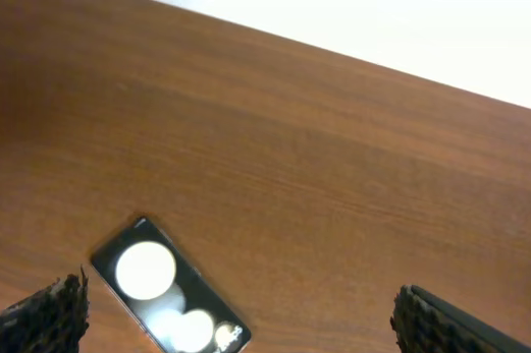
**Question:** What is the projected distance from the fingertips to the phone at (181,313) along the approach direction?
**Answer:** 6.2 inches

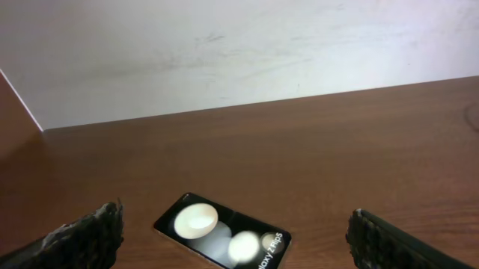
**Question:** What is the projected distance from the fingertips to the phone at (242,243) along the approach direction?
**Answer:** 4.8 inches

